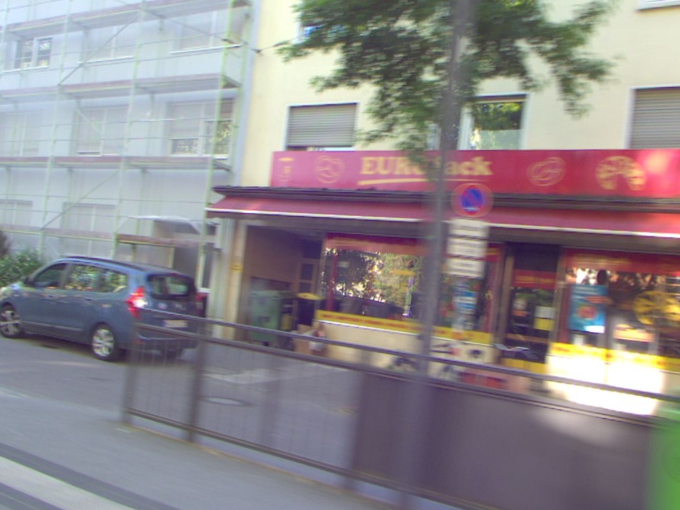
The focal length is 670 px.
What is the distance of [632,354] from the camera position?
14.8 metres

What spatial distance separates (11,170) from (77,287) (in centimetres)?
1160

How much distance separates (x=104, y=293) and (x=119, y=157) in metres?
9.23

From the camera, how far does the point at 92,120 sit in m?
20.5

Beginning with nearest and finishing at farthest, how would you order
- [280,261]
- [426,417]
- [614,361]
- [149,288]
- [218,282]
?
1. [426,417]
2. [149,288]
3. [614,361]
4. [218,282]
5. [280,261]

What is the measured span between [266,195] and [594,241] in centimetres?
737

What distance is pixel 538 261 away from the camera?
45.0 ft

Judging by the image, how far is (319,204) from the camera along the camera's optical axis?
582 inches

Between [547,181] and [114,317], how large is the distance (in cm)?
801

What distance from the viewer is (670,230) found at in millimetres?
10902

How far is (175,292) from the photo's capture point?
11.5 metres

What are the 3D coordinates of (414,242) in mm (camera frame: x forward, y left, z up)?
(14521, -1612, 236)

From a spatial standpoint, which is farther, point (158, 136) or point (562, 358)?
point (158, 136)

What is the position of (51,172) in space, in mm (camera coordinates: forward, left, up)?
(19431, 8314, 2258)

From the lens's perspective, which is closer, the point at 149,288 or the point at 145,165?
the point at 149,288

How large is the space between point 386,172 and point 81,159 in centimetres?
944

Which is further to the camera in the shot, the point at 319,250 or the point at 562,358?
the point at 319,250

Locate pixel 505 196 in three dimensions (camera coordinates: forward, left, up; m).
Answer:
(12.62, -3.07, 1.04)

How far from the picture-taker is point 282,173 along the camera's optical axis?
1554 cm

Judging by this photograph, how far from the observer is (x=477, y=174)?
13130mm

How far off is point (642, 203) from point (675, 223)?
1.99 feet

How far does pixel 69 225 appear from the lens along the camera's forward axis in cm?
2053

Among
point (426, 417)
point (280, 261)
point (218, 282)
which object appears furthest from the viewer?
point (280, 261)
